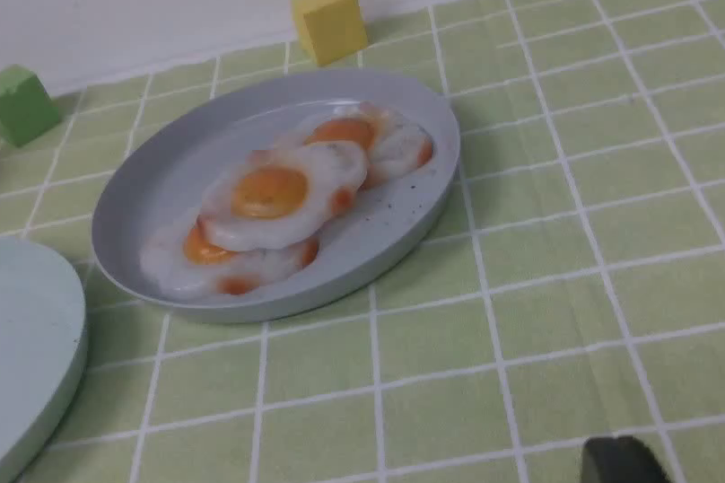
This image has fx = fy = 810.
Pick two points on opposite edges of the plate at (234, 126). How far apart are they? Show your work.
Real size ≈ 18.3 cm
Edges: (97, 258), (459, 137)
Size in pixels = √((459 - 97)² + (258 - 137)²) = 382 px
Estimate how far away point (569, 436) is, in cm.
27.6
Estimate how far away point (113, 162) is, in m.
0.48
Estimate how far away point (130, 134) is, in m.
0.50
